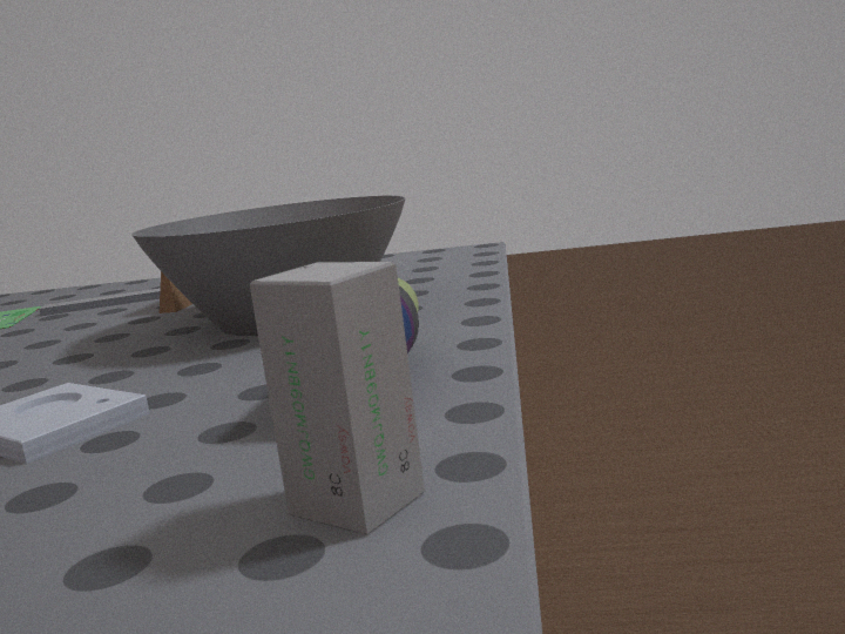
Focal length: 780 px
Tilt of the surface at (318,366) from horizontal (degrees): 90 deg
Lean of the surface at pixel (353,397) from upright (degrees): 1 deg
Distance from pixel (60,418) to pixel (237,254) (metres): 0.134 meters
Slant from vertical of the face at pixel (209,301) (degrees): 34 deg
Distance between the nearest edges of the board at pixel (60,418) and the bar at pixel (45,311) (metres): 0.275 meters
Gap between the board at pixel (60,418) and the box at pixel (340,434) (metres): 0.131 meters
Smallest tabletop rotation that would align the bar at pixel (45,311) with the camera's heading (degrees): 81 deg
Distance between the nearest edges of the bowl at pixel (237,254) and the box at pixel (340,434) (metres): 0.184 meters
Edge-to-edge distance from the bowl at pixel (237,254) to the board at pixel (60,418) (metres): 0.092 meters
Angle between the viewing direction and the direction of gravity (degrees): 77 deg
